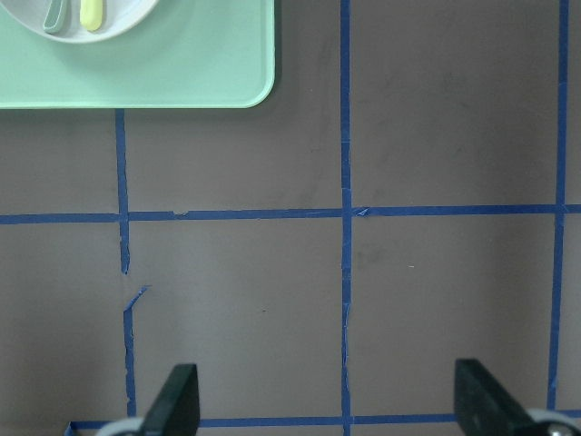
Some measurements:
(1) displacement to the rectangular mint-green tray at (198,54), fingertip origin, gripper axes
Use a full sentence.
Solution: The gripper-frame move from the fingertips to the rectangular mint-green tray at (198,54) is 11.3 centimeters to the left, 20.1 centimeters up and 30.3 centimeters forward.
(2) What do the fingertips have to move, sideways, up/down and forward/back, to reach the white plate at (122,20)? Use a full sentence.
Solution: Relative to the gripper's fingertips, the white plate at (122,20) is positioned 19.1 centimeters to the left, 23.4 centimeters up and 30.0 centimeters forward.
